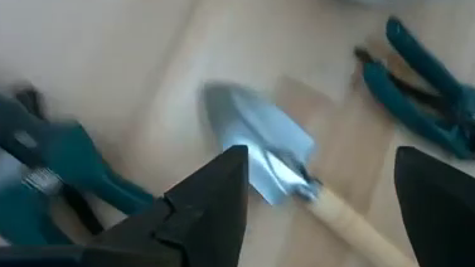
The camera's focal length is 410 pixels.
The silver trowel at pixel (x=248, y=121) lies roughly 11 centimeters from the fingertips.
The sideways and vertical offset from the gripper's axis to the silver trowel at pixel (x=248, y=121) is 3 centimeters left and 3 centimeters down.
